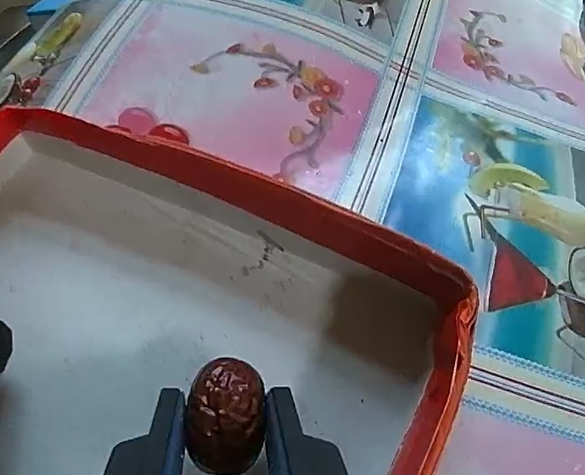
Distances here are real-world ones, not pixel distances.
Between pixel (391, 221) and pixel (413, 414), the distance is 7.7 cm.
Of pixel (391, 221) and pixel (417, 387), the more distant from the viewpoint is pixel (391, 221).
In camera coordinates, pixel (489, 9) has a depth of 26.1 cm.
